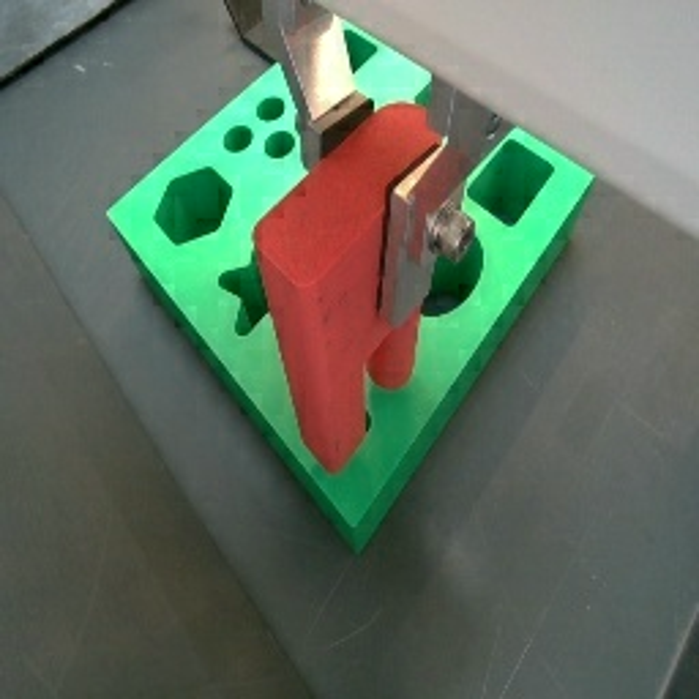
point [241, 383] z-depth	22.9 cm
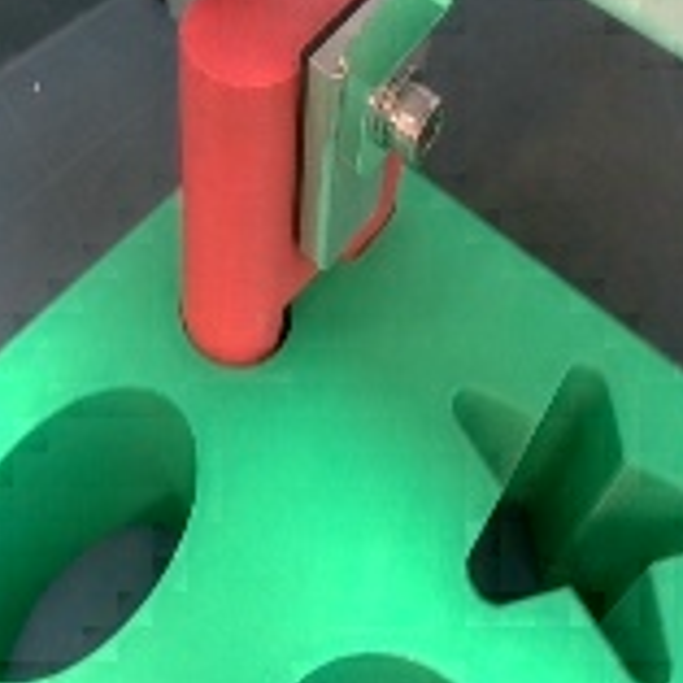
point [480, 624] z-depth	13.6 cm
